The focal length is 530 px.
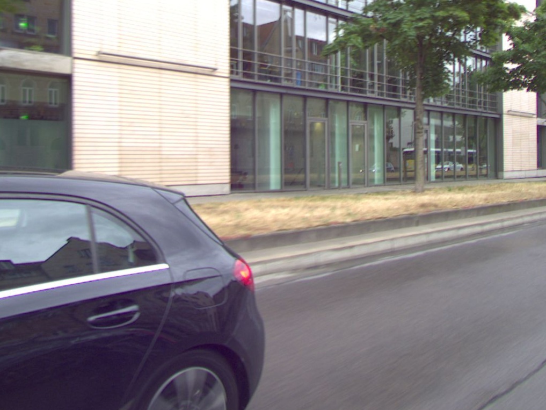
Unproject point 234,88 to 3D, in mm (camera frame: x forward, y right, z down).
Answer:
(19650, -1450, -4182)

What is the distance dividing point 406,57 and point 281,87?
15.5 feet

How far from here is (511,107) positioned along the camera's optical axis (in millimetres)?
36457

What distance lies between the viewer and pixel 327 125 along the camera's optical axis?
76.6 feet

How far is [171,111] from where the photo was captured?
55.5 feet

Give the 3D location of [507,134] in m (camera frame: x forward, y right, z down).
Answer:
(36.22, 15.08, -4.47)

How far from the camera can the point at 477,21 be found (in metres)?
15.7

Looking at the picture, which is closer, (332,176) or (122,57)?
(122,57)

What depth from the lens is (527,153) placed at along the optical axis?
38.6 metres

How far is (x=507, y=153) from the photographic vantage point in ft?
119

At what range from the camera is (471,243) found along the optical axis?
31.2ft

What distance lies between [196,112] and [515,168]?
27017 millimetres

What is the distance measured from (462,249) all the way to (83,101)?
35.3 feet

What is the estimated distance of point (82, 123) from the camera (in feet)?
48.2

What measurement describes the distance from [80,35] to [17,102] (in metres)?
3.53

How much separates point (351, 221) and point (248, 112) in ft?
45.1

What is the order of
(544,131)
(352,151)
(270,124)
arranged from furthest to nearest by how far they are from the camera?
(544,131), (352,151), (270,124)

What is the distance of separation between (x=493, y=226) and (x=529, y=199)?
131 inches

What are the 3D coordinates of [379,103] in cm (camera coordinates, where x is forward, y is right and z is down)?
(2665, 519, -482)

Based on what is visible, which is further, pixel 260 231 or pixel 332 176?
pixel 332 176

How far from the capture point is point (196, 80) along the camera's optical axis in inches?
693

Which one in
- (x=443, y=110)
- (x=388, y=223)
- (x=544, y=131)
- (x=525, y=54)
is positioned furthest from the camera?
(x=544, y=131)

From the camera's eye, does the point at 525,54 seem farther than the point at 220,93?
Yes
